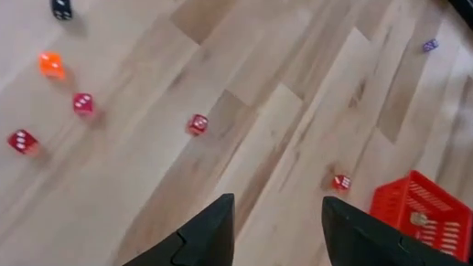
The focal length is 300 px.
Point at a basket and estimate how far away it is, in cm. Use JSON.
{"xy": [415, 207], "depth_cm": 37.6}
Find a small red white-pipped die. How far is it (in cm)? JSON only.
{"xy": [23, 141], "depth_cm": 21.0}
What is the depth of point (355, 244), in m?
0.079
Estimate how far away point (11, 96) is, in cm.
22.2
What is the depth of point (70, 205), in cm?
22.9
